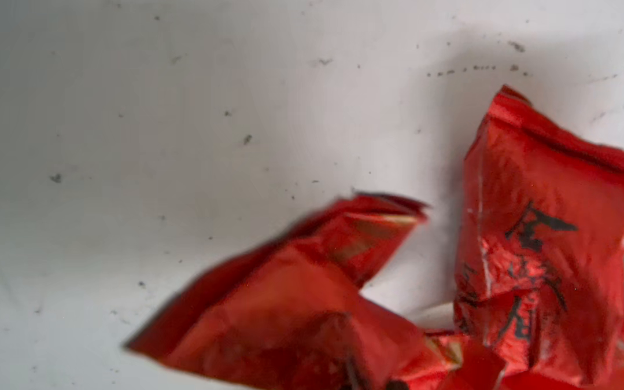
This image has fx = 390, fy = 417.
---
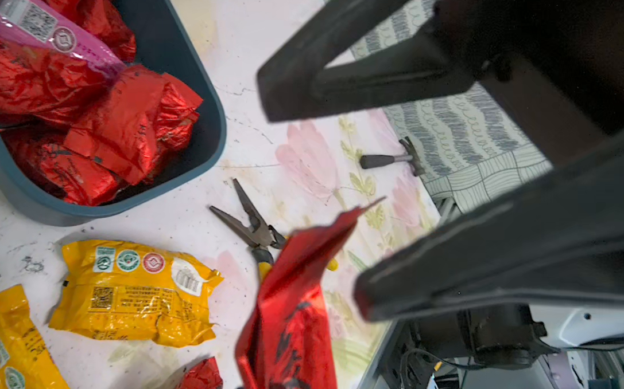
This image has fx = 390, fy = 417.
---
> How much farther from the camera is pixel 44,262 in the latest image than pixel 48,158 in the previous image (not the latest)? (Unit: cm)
11.7 centimetres
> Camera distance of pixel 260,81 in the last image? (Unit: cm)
approximately 9.8 centimetres
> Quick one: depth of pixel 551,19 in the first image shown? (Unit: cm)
approximately 10.7 centimetres
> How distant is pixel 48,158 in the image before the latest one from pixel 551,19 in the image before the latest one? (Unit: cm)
approximately 14.7 centimetres
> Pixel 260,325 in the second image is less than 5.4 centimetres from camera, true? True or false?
false
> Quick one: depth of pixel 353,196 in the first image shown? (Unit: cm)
approximately 12.1 centimetres
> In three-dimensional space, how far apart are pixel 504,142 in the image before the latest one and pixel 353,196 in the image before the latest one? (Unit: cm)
approximately 4.7 centimetres
